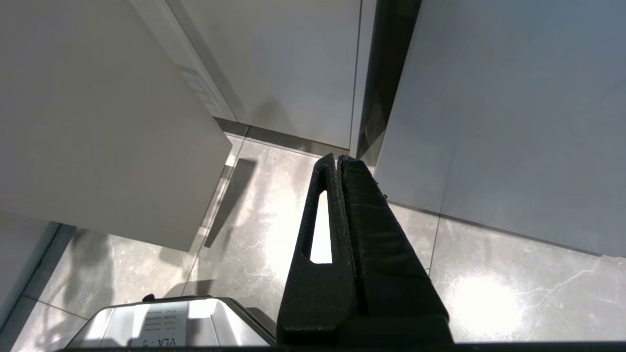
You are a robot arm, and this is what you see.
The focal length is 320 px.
**What's the z-distance of the spot at (x=469, y=101) from the camera in inches? Return JSON.**
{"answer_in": 14.7}

**I'd like the distance from the camera to the spot at (x=90, y=159). Answer in inches. Return JSON.**
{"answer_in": 16.5}

**Pick the nearer of the floor tiles at (x=479, y=283) and the spot at (x=409, y=53). Return JSON.**
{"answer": "spot at (x=409, y=53)"}

**The spot at (x=561, y=275) and the spot at (x=382, y=165): which of them is farther from the lens? Return JSON.**
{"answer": "spot at (x=561, y=275)"}

**please estimate depth for the spot at (x=551, y=31)
Answer in inches. Return JSON.**
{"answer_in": 10.2}

**Find the distance between the floor tiles at (x=479, y=283) and the spot at (x=544, y=23). Answer in inches. Return JSON.**
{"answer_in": 28.3}

**Estimate how far from the lens the spot at (x=544, y=23) is. Answer in inches. Return JSON.**
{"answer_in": 10.1}

